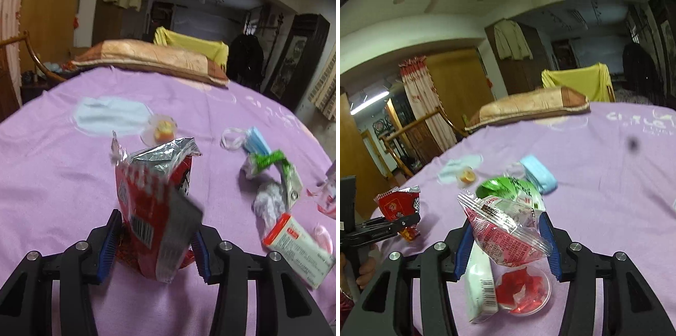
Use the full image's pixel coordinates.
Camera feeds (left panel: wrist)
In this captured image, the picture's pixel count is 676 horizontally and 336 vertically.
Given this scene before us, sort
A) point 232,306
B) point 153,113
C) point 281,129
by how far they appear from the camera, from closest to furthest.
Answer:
point 232,306, point 153,113, point 281,129

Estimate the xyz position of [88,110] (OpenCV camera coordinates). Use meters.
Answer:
(-0.140, -0.105, 0.270)

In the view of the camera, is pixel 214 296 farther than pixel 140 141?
No

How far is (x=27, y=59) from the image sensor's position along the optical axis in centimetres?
105.3

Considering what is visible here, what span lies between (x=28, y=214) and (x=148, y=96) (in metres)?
0.341

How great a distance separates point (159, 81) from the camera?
0.481m

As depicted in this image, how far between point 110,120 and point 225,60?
4.101ft

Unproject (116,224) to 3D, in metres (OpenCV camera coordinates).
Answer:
(-0.031, 0.035, 0.097)

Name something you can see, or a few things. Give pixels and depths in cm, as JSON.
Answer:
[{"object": "green wrapper", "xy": [271, 158], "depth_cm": 18.8}, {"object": "red snack bag", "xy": [151, 198], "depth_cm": 7.4}, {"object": "pale blue mask", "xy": [258, 141], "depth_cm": 26.7}, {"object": "pillow", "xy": [154, 58], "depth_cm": 52.5}]

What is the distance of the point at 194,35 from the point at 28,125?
5159 mm

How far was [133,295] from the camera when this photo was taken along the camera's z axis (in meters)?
0.102

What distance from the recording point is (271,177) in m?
0.263

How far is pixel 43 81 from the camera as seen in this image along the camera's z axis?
121.5cm

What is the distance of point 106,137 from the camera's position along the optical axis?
232 millimetres

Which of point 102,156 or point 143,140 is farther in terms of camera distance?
point 143,140

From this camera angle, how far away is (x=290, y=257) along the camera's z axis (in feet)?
0.445

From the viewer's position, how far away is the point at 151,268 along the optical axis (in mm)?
96

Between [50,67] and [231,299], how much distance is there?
7.468ft
